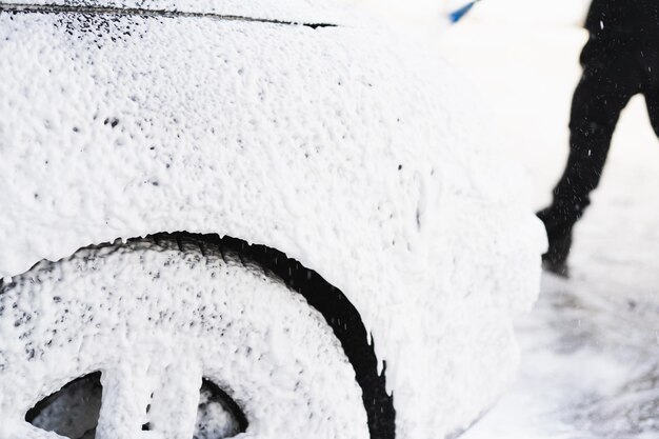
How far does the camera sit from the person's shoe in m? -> 4.18 metres.
